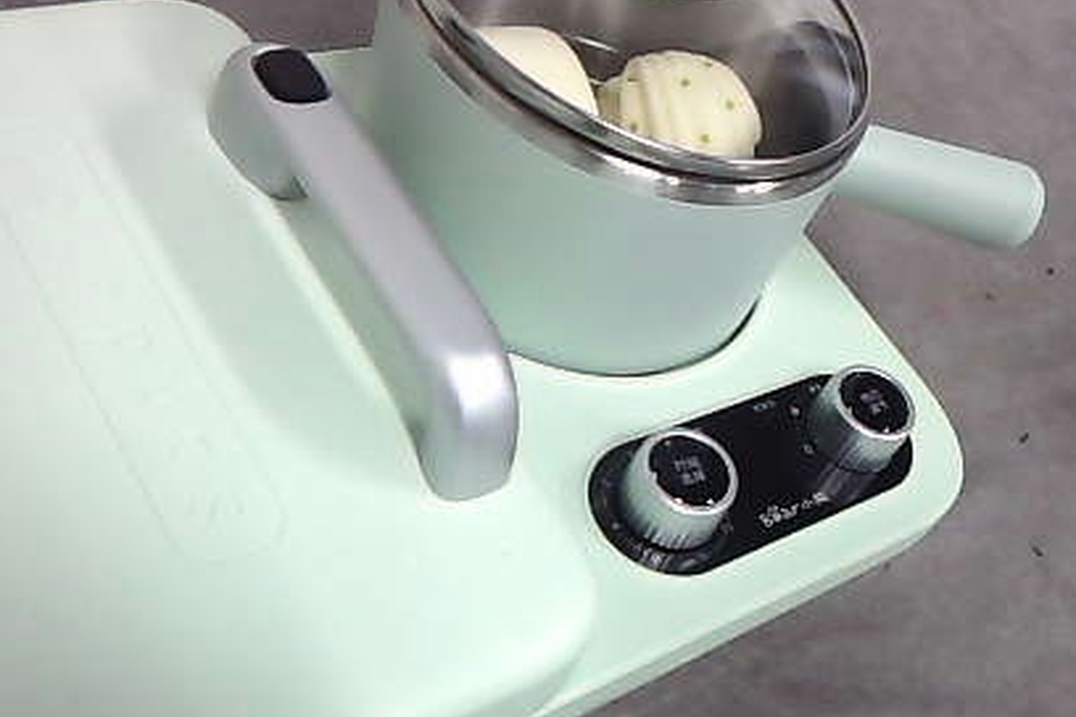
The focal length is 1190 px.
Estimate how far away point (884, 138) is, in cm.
41.8
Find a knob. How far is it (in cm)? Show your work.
Location: (676, 481)
Edge pixels: (647, 542), (706, 436)
Span in pixels = √((706 − 647)² + (542 − 436)²) = 121 px
Real span ≈ 3.8 cm
Distance from the camera = focal length × real span / span in pixels = 1190 × 3.8 / 121 = 37.4 cm
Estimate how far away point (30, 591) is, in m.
0.262
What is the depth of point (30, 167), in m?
0.324
